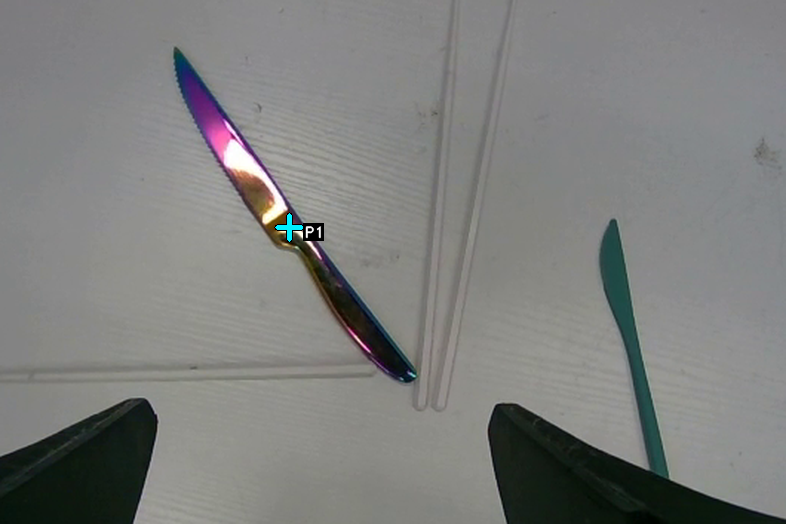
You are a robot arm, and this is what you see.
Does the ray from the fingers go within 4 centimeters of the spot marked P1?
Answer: Nope.
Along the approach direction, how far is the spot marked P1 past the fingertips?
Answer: Around 16.4 centimeters.
